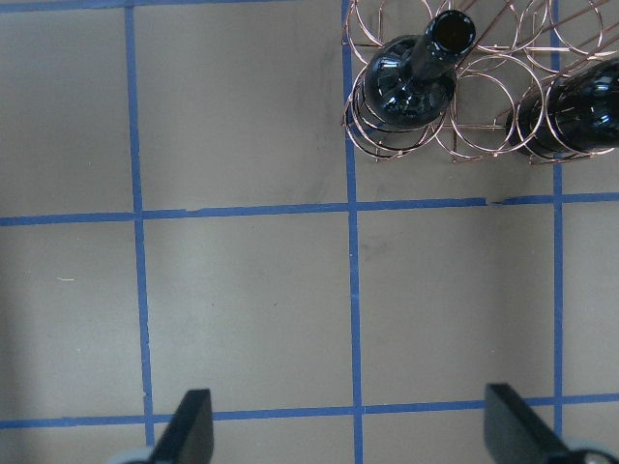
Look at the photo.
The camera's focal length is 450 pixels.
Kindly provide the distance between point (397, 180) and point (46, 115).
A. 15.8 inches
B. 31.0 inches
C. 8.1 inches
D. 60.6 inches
A
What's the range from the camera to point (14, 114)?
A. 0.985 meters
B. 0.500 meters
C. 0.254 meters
B
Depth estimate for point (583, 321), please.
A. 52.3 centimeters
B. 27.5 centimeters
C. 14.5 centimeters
A
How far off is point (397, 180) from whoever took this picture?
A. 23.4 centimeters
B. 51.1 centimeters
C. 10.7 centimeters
B
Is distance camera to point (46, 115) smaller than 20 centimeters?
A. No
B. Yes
A
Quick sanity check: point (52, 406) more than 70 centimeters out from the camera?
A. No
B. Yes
A
